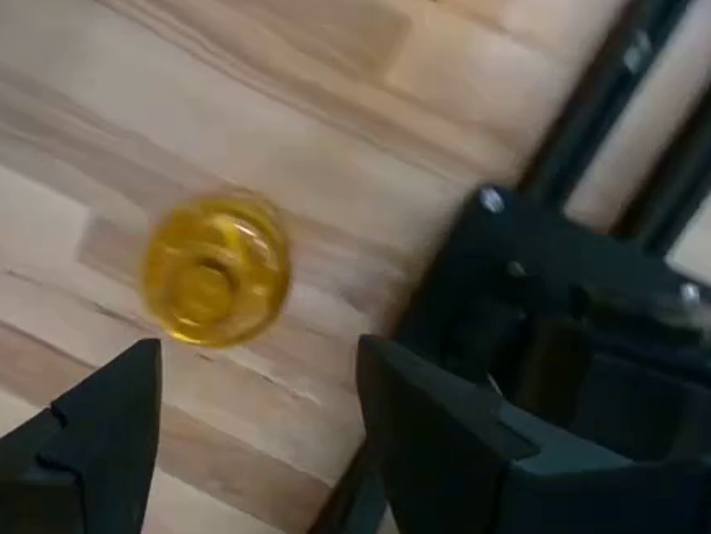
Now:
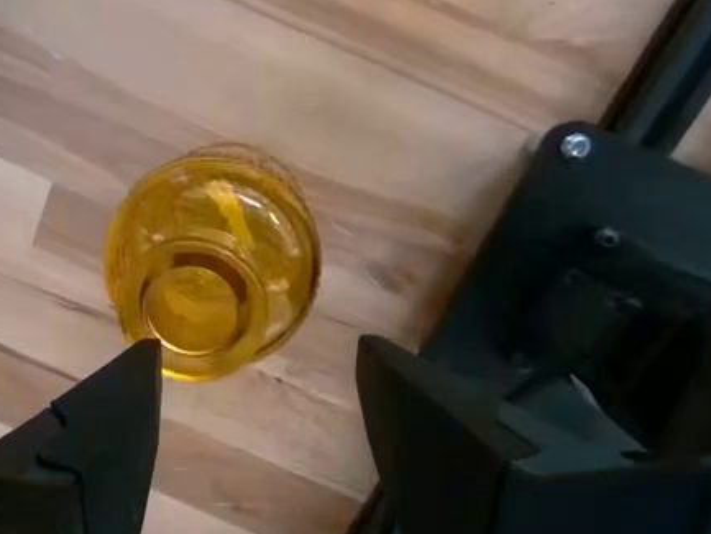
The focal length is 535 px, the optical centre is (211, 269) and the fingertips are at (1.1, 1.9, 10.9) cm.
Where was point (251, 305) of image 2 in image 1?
[241, 293]
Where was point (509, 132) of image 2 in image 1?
[448, 188]
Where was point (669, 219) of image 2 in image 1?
[561, 259]
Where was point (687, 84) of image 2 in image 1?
[572, 160]
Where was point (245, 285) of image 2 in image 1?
[238, 282]
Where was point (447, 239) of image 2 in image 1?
[400, 268]
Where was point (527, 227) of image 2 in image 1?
[457, 261]
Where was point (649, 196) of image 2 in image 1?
[547, 240]
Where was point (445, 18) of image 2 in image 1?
[402, 103]
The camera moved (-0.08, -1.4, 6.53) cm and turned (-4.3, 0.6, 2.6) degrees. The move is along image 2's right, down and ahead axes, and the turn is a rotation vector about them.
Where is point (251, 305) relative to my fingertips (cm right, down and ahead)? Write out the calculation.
In image 1: (241, 293)
Lens distortion: small
Corrected for the turn = (241, 293) rotated by (4.3, -0.6, -2.6) degrees = (236, 252)
Disparity in y = 252 - 305 = -53 px
Pixels from centre = 252 - 269 = -17 px
Depth = (focal length · move down - pixels from centre · move ahead) / disparity = (535 · (-1.4) - (-17) · 6.53) / (-53) = (-749 - (-111.01)) / (-53) = -637.99 / (-53) = 12.0 cm
Right of the camera = (x - centre x) · depth / focal length = (251 - 211) · 12.0 / 535 = 0.9 cm
Down from the camera = (y - centre y) · depth / focal length = (305 - 269) · 12.0 / 535 = 0.8 cm
Offset = (right, down, depth) - fingertips = (0.9, 0.8, 12.0) - (1.1, 1.9, 10.9) = (-0.2, -1.1, 1.1) cm
Between the fingers? maybe
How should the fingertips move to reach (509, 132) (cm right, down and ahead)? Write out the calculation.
In image 1: (448, 188)
Lens distortion: small
Corrected for the turn = (448, 188) rotated by (4.3, -0.6, -2.6) degrees = (440, 136)
Disparity in x = 440 - 509 = -69 px
Pixels from centre = 440 - 211 = 229 px
Depth = (focal length · move right - pixels from centre · move ahead) / disparity = (535 · (-0.08) - 229 · 6.53) / (-69) = (-42.8 - 1495.37) / (-69) = -1538.17 / (-69) = 22.3 cm
Right of the camera ≈ 12.6 cm
Down from the camera ≈ -5.8 cm
Offset = (right, down, depth) - fingertips = (12.6, -5.8, 22.3) - (1.1, 1.9, 10.9) = (11.5, -7.7, 11.4) cm
Between the fingers? no
